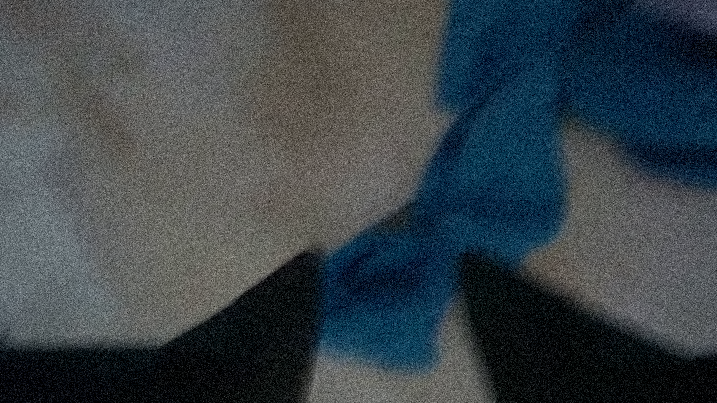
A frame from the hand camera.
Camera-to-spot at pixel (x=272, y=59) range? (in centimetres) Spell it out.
Twenty-five centimetres
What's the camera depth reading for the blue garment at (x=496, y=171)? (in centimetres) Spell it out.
Nineteen centimetres
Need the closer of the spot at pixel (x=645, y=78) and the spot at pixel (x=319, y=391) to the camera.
The spot at pixel (x=645, y=78)
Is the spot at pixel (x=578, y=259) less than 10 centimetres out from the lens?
No
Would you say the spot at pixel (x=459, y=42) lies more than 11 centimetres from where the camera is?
Yes
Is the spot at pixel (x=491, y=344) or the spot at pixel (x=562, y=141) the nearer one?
The spot at pixel (x=491, y=344)
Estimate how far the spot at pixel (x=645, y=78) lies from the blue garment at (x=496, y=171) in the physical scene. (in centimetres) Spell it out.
Seven centimetres
